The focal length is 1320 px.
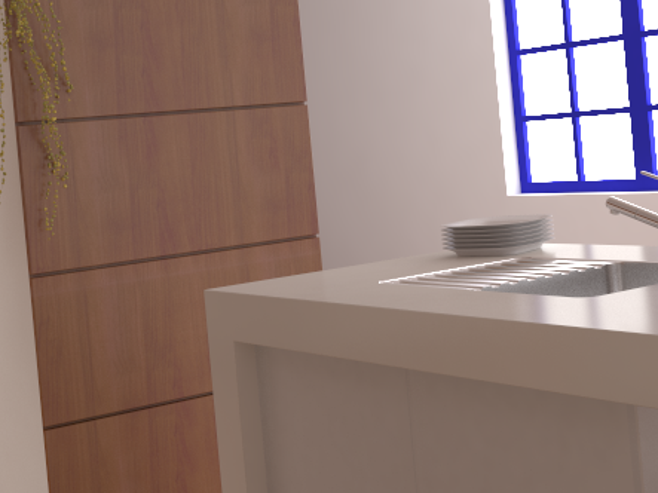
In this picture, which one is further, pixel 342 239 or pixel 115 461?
pixel 342 239

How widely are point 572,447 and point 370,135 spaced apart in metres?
5.68

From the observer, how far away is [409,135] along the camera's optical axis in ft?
23.8

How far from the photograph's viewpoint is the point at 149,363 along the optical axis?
145 inches

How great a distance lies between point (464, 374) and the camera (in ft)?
6.85

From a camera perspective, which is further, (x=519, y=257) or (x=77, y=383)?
(x=77, y=383)

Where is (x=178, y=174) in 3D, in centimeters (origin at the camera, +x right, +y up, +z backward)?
(-42, 20, -371)

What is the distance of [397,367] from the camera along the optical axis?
7.60 ft

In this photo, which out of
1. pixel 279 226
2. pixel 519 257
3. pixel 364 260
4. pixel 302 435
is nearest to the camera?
pixel 302 435

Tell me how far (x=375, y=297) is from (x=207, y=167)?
147 cm

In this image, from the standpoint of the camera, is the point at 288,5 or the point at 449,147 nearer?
the point at 288,5

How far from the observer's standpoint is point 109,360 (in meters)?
3.61

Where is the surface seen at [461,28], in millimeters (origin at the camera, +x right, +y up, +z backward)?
(688, 1131, -6770)

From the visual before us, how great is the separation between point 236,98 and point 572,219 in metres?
2.86

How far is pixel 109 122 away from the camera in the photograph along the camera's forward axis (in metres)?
3.59

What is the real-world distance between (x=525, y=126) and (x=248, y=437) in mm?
4175

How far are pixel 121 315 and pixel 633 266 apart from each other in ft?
5.16

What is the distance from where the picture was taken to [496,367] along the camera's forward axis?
2.02 meters

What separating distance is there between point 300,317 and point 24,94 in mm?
1344

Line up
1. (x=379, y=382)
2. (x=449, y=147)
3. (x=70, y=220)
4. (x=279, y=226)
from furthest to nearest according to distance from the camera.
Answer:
1. (x=449, y=147)
2. (x=279, y=226)
3. (x=70, y=220)
4. (x=379, y=382)

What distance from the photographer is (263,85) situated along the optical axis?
3857 mm

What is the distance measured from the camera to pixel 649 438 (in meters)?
1.89

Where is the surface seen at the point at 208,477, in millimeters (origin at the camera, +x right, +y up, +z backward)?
(-337, -646, -3790)
